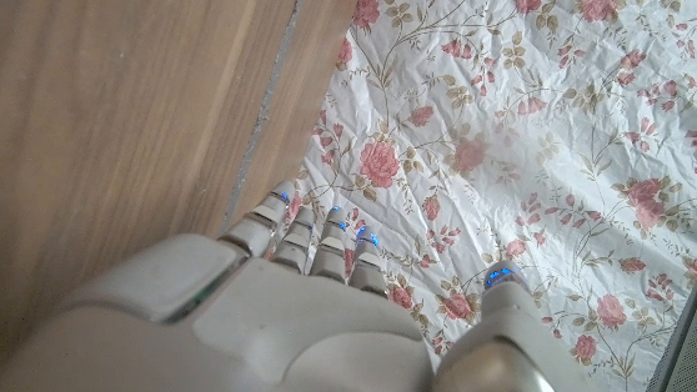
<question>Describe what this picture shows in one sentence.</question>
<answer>A pale robotic hand with blue lights on its fingers reaches over a wrinkled white cloth printed with pink roses, beside a brown wood-grain surface.</answer>
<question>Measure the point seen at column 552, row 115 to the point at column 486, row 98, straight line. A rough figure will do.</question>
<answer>roughly 13 centimeters</answer>
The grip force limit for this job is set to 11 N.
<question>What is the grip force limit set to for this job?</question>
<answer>The grip force limit is set to 11 N.</answer>
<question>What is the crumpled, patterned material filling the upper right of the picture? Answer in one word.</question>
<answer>Fabric</answer>
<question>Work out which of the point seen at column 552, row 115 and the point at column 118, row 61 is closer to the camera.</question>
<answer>the point at column 118, row 61</answer>
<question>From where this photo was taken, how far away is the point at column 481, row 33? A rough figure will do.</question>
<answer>It's roughly 52 centimeters from the lens.</answer>
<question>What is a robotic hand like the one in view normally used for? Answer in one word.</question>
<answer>Grasping</answer>
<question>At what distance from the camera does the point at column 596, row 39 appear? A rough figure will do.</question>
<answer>The depth is 50 centimeters.</answer>
